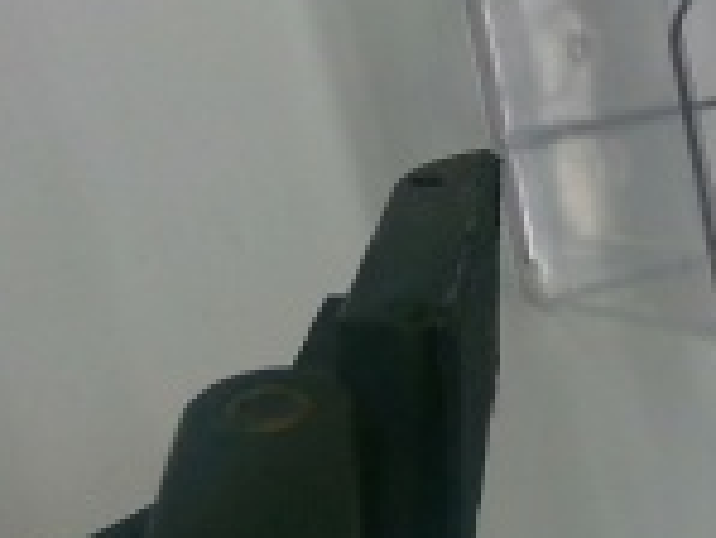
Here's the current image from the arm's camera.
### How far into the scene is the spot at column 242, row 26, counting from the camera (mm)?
Estimated at 237 mm.

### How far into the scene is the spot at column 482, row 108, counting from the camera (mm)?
Estimated at 252 mm.

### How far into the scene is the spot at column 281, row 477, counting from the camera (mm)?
Estimated at 65 mm.

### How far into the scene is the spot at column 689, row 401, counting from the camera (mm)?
Estimated at 269 mm.

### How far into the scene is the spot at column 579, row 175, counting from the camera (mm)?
Estimated at 233 mm.

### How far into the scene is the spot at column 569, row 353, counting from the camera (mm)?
Estimated at 260 mm.

